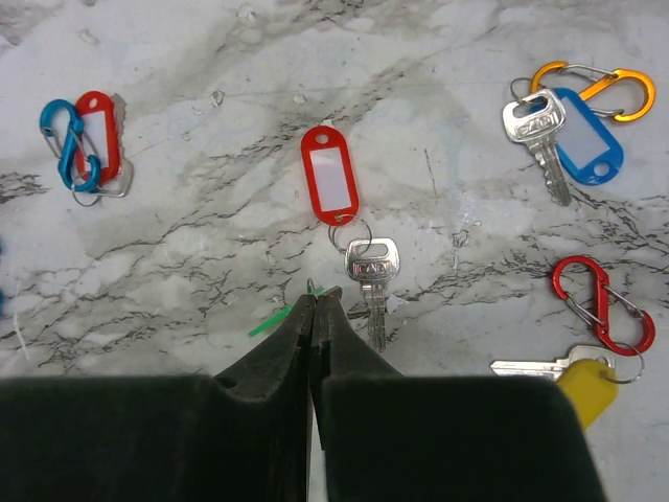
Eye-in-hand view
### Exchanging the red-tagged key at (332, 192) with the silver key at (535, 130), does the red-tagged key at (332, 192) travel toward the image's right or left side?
Right

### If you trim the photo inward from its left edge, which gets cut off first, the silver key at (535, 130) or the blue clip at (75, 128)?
The blue clip

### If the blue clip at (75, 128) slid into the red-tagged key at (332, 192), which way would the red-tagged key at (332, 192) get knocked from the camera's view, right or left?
Right

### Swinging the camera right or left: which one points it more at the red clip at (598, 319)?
Right

